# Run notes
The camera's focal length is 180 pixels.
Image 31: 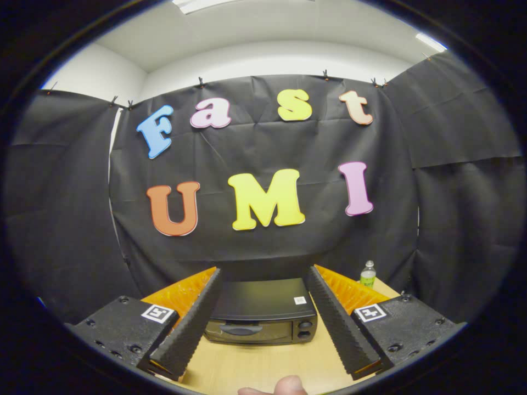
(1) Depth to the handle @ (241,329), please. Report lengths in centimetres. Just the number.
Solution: 31.5
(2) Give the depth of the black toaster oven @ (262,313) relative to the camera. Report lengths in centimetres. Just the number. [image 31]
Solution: 36.4
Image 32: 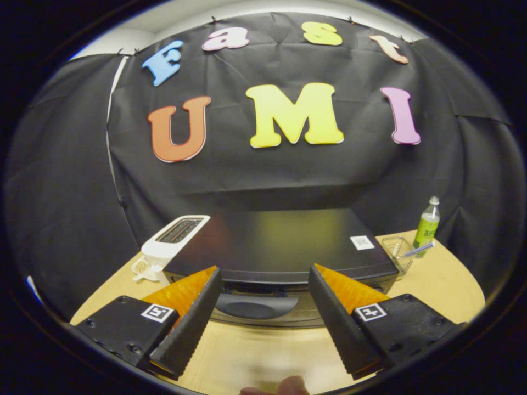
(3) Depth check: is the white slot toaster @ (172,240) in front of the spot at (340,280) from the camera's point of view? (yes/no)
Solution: no
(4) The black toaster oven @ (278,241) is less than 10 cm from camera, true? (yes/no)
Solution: no
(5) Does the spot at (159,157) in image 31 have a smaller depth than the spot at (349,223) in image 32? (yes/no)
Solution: no
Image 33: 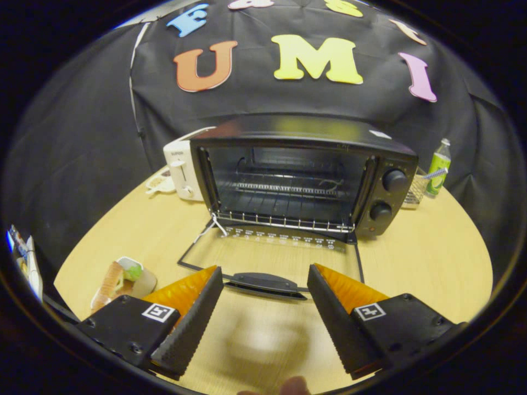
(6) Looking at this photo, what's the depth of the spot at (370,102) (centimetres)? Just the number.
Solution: 49.6
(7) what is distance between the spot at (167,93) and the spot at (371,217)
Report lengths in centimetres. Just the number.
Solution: 92.0
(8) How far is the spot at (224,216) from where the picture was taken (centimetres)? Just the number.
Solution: 32.7
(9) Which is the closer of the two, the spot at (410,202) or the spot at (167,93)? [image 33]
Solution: spot at (410,202)
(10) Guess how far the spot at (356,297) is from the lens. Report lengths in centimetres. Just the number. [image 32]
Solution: 8.1
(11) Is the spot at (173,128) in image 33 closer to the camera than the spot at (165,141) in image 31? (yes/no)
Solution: yes
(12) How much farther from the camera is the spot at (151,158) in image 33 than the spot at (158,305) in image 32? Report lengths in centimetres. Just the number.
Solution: 70.1
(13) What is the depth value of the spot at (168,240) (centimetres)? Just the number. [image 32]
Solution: 34.3
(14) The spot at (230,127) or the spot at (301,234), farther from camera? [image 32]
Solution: spot at (230,127)
